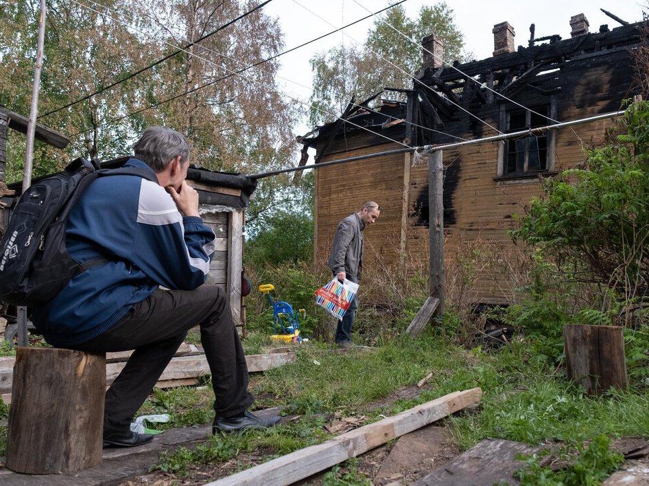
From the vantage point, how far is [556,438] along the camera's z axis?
323cm

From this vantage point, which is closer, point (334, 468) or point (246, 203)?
point (334, 468)

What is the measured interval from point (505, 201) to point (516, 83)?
3.43 metres

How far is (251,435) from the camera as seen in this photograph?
3264mm

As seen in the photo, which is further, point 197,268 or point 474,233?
point 474,233

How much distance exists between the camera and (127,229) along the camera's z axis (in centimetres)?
278

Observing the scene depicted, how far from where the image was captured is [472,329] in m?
7.88

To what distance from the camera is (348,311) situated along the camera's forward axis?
7.84 metres

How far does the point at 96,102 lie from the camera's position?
74.7ft

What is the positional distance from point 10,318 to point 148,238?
8.58 metres

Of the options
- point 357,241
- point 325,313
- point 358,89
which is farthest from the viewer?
point 358,89

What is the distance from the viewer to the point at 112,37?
22243mm

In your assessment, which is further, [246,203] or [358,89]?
[358,89]

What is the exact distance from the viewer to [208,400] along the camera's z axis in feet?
16.1

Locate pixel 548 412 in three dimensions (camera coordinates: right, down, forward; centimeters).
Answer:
(151, 114, 376)

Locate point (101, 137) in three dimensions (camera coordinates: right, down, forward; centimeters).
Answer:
(-954, -451, 2430)

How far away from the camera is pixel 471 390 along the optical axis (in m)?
4.18

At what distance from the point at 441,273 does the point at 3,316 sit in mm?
7488

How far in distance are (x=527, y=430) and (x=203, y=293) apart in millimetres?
2030

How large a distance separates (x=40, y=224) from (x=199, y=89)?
22190mm

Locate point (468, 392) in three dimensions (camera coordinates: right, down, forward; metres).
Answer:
(1.06, 1.10, 4.13)

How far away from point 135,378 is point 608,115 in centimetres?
630

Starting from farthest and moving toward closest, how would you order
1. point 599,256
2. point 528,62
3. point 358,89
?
point 358,89 > point 528,62 > point 599,256
